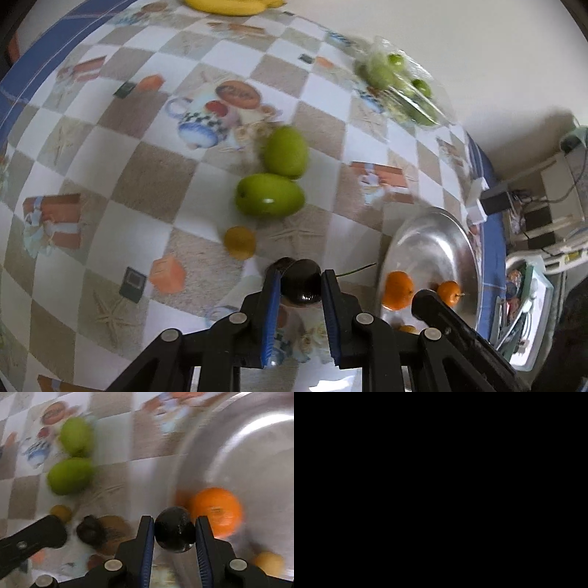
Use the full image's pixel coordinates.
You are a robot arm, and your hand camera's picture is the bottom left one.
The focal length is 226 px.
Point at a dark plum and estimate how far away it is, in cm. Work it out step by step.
Pixel: (175, 535)
Endpoints: (175, 506), (175, 553)
Apparent span = 553 - 506 = 47 px
Actual span ≈ 2.7 cm
Distance from the camera = focal length × actual span / apparent span = 226 × 2.7 / 47 = 13.0 cm
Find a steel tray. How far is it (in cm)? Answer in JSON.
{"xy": [283, 418], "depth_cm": 19.8}
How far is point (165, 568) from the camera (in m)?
0.184
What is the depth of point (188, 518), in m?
0.124
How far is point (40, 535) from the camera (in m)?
0.131
